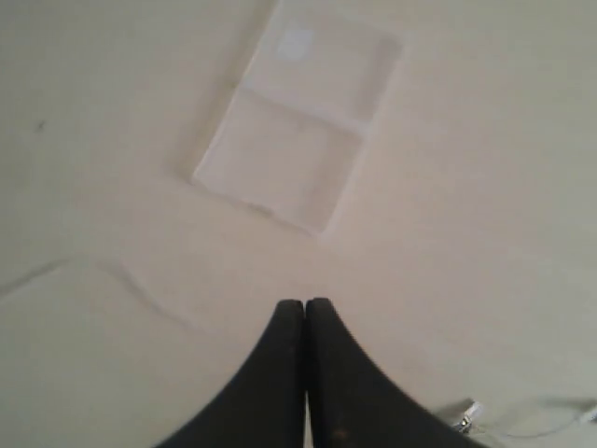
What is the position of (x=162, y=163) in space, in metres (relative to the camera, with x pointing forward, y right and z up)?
(0.364, -0.106, 0.033)

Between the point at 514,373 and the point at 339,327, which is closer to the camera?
the point at 339,327

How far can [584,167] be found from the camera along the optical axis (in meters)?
0.35

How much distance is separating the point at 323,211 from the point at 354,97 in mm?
95

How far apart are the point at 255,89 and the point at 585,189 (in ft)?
0.86

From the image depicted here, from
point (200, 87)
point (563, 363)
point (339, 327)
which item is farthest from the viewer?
point (200, 87)

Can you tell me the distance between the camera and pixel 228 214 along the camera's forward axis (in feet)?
1.16

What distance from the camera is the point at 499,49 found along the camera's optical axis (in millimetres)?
369

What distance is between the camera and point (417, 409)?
0.231ft

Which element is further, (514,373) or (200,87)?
(200,87)

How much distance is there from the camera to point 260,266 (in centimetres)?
34.5

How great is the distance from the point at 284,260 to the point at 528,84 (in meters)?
0.23

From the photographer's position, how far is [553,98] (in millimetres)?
359

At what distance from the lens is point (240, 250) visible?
0.35 meters

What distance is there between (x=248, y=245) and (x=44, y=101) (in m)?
0.21

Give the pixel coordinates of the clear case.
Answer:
[297, 126]

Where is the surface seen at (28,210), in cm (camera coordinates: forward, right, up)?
(36.2, -20.9, -0.4)

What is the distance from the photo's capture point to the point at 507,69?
0.37m
